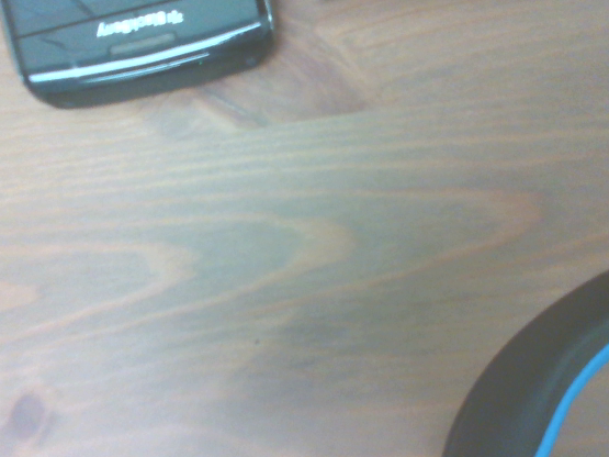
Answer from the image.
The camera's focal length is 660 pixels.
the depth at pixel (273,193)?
16.6 centimetres

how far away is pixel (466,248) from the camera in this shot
16.6 centimetres

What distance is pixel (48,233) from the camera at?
16.7 centimetres

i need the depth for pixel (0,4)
15.2 centimetres

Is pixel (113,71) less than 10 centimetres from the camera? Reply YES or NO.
NO

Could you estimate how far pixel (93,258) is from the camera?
16.7 centimetres

